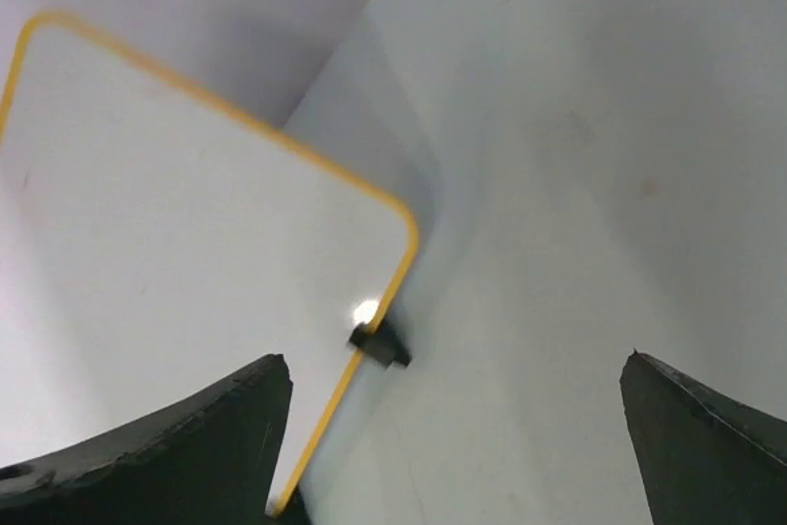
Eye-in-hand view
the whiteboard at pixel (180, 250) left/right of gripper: left
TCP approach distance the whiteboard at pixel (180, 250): 0.174 m
